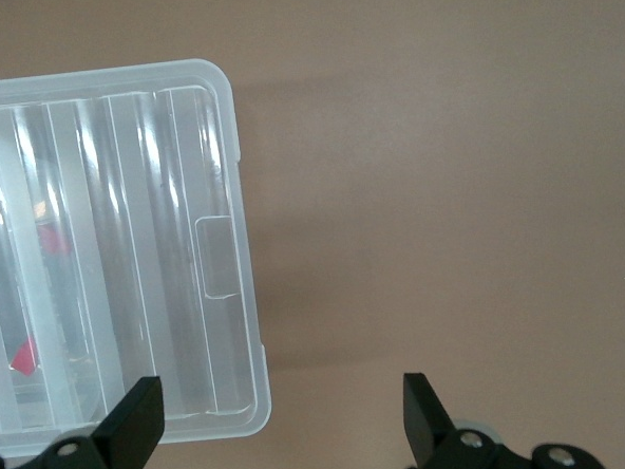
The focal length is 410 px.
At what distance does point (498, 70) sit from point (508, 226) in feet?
0.716

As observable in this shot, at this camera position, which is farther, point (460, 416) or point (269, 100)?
point (460, 416)

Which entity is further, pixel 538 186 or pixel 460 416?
pixel 460 416

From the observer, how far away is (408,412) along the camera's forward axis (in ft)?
0.463

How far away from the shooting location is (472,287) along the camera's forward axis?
1.979 feet

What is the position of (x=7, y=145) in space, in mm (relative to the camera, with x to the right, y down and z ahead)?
(-307, -90, 407)

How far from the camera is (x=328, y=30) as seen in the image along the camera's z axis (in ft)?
1.802

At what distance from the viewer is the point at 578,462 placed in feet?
0.305

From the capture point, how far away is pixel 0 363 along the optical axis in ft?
1.457

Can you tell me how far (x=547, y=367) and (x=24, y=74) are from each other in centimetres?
87.2

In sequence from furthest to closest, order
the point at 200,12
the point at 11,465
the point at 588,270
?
the point at 588,270 > the point at 200,12 > the point at 11,465

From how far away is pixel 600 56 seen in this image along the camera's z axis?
0.553 metres

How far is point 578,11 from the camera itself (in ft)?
1.787

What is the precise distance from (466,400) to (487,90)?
0.462 m

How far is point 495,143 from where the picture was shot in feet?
1.875

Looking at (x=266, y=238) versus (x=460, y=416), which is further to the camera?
(x=460, y=416)

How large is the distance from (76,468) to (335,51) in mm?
557

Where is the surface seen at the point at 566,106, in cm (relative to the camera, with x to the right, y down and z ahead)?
(35.3, -17.9, 56.3)

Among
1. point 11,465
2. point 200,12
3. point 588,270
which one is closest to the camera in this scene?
point 11,465

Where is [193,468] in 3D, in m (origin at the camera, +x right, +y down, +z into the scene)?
(-0.191, 0.375, 0.651)

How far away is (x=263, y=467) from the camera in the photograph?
64.9 cm

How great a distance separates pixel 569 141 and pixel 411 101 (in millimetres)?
231

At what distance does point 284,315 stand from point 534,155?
1.398 ft
